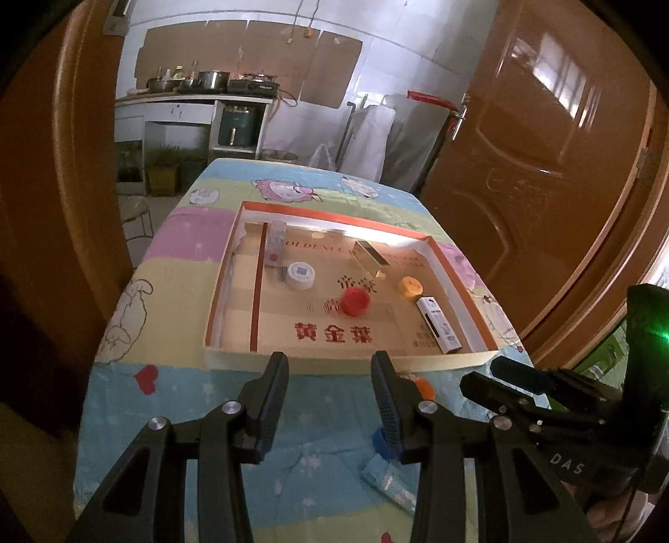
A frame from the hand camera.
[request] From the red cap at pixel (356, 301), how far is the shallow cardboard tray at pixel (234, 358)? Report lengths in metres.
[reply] 0.136 m
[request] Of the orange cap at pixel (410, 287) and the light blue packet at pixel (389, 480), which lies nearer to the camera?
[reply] The light blue packet
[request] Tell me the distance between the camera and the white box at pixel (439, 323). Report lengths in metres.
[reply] 0.276 m
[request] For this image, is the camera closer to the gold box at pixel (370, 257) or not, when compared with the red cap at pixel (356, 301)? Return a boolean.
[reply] False
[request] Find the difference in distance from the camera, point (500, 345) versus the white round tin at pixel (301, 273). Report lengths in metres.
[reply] 0.043 m
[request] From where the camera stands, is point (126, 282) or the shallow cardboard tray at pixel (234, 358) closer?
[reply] The shallow cardboard tray at pixel (234, 358)
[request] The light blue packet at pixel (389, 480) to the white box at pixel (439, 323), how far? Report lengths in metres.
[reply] 0.183 m
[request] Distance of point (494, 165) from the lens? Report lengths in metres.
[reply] 0.669 m
